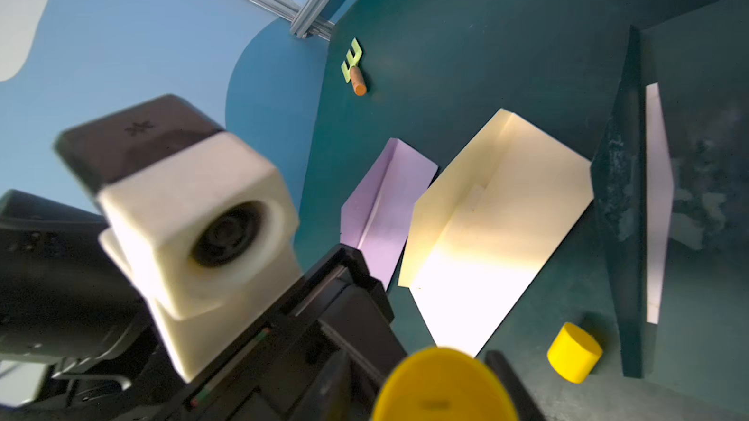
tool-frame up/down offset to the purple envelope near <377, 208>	14.9 centimeters down
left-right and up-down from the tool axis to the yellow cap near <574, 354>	10.4 centimeters to the right / 9.6 centimeters down
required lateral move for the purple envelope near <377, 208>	left
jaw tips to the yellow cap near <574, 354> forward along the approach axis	8.2 centimeters
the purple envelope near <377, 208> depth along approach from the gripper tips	35.8 centimeters
